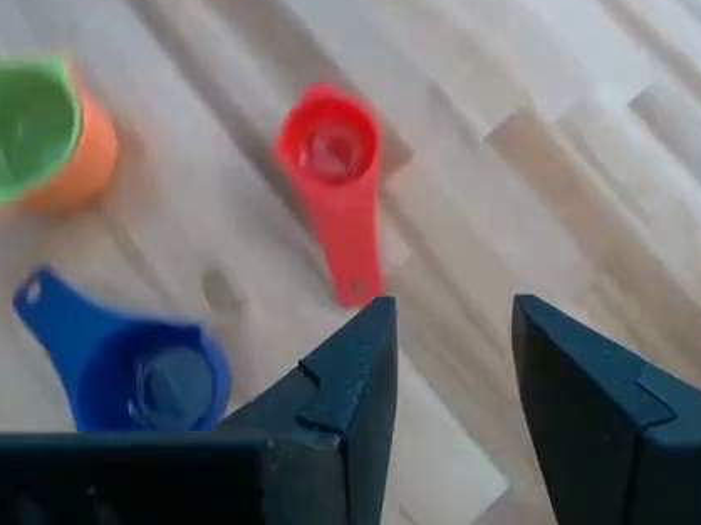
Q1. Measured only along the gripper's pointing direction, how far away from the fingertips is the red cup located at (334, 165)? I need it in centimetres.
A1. 24.9 centimetres.

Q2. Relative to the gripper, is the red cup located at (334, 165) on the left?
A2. Yes.

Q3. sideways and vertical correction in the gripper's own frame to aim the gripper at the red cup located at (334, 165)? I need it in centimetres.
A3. Left by 6.1 centimetres, down by 3.1 centimetres.

